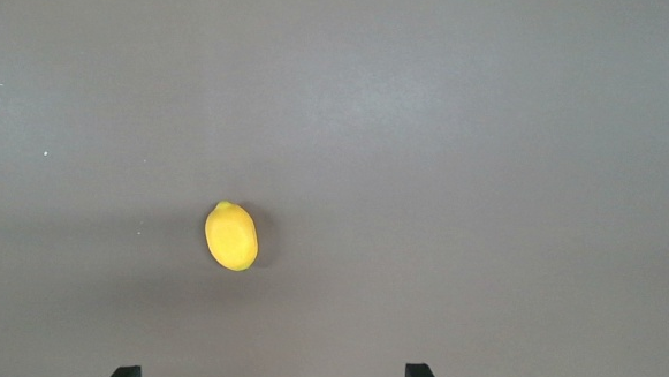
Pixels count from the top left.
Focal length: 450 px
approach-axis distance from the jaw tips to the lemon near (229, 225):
15.3 inches
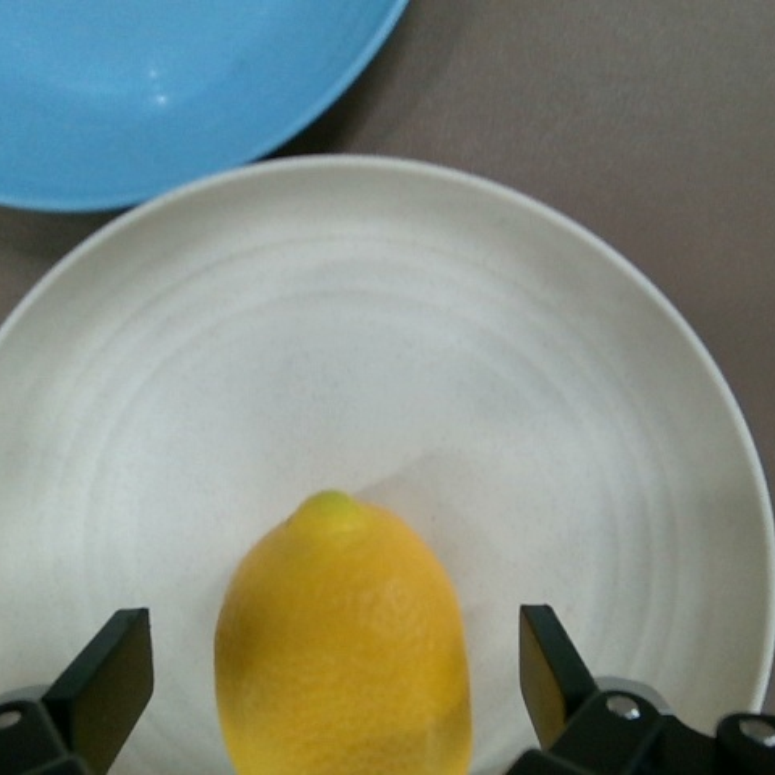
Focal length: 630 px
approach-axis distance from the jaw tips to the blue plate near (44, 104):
1.4 inches
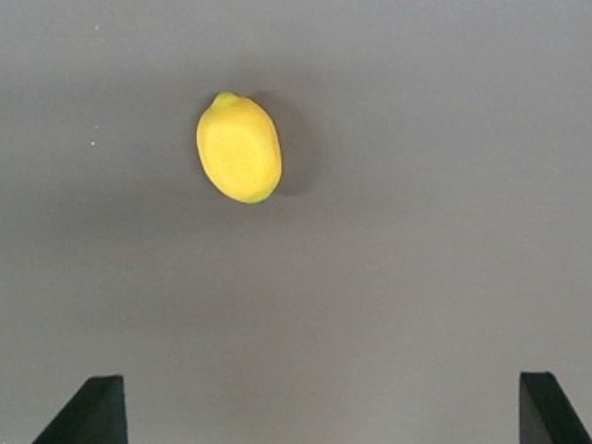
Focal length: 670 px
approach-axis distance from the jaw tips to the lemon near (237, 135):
14.0 inches
